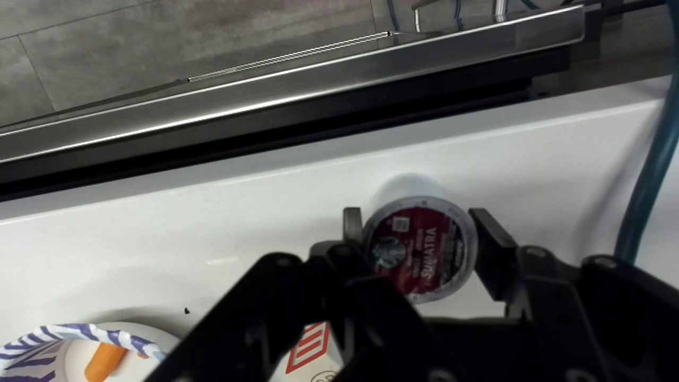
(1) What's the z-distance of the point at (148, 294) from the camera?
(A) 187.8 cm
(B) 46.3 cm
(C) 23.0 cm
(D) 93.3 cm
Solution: (C)
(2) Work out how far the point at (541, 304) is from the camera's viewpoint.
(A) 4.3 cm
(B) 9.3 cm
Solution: (B)
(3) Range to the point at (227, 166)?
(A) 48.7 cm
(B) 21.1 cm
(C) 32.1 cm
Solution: (B)
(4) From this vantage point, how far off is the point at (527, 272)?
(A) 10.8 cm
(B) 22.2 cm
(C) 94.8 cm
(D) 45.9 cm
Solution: (A)
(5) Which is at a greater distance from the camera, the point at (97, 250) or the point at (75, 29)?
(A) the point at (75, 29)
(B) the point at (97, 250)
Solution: (A)
